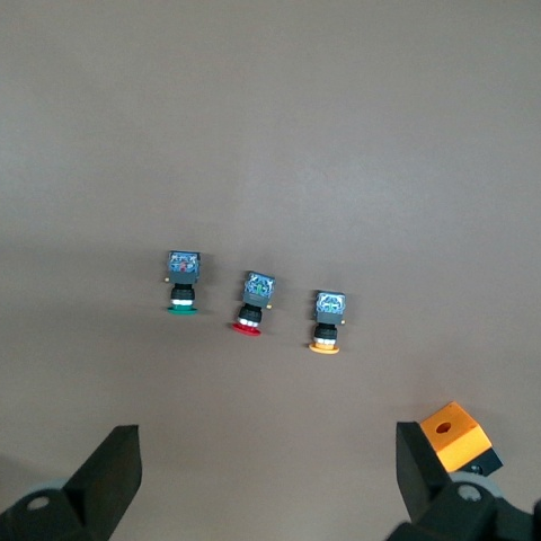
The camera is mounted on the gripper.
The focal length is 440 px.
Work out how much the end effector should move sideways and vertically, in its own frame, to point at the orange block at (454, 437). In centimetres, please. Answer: 20.9 cm right / 18.6 cm down
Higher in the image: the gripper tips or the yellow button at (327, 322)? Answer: the yellow button at (327, 322)
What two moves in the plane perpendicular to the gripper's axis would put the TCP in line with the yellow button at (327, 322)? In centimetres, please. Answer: 5.3 cm right / 4.9 cm down
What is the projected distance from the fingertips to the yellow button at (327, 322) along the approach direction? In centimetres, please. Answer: 38.6 cm
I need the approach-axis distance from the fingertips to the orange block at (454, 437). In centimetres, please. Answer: 34.9 cm
